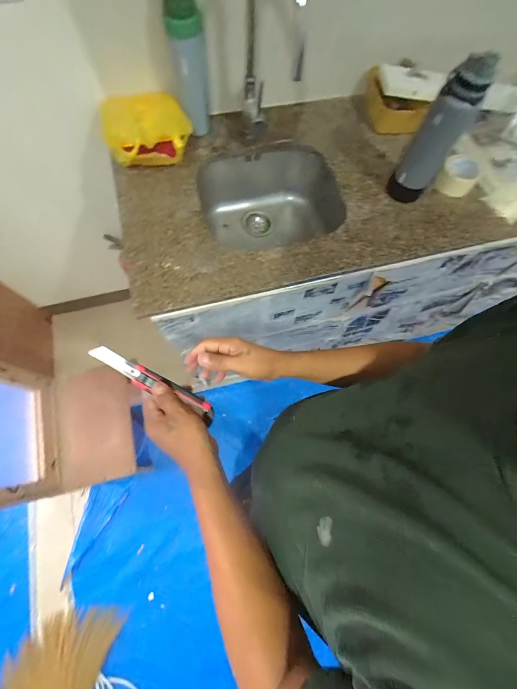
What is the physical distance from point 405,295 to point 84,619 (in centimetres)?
178.0

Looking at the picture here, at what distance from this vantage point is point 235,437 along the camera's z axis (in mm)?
1421

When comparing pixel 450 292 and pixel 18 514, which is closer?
pixel 450 292

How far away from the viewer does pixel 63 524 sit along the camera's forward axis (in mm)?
1255

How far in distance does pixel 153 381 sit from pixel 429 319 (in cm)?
134.0

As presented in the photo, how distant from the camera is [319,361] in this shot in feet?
1.48

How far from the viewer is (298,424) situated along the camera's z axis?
1.223 feet

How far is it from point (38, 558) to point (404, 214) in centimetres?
186.7

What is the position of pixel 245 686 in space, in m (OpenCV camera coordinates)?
(-0.012, 0.332, 0.283)

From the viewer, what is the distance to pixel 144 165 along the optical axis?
765 mm

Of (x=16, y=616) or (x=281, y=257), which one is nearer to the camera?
(x=281, y=257)

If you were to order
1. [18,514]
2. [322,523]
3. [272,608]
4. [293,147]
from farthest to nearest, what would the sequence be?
[18,514] → [293,147] → [272,608] → [322,523]

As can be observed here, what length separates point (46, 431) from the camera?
4.320ft

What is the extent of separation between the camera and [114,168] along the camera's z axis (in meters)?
0.77

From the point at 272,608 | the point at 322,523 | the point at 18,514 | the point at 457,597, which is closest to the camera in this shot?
the point at 457,597

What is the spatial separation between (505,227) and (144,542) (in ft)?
5.70

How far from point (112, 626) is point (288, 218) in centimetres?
174.6

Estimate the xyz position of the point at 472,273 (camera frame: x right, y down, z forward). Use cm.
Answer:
(71.2, -23.7, 96.6)

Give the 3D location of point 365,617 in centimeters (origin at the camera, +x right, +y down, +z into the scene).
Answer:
(6.5, 16.5, 17.6)

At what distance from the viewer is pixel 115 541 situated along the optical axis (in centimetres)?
126.1

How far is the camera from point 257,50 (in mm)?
840

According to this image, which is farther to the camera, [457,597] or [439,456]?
[439,456]

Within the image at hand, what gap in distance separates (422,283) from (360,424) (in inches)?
32.66
